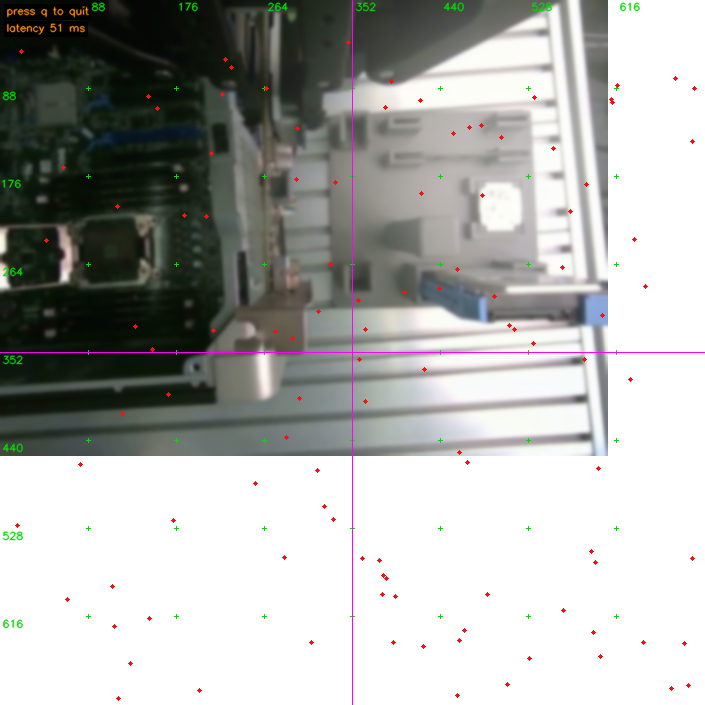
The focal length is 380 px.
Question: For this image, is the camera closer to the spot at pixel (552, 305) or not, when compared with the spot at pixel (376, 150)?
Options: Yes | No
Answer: Yes

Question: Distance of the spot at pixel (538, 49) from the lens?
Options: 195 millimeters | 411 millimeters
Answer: 411 millimeters

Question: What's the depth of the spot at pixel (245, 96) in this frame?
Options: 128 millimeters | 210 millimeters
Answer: 128 millimeters

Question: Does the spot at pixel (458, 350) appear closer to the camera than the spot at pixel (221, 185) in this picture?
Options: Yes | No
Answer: No

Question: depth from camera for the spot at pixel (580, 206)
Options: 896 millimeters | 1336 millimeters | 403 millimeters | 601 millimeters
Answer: 403 millimeters

